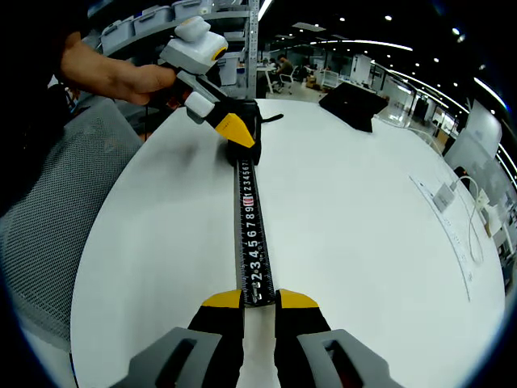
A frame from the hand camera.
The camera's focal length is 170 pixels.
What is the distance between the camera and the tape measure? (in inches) approximately 4.7 in
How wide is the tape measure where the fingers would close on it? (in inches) approximately 0.9 in
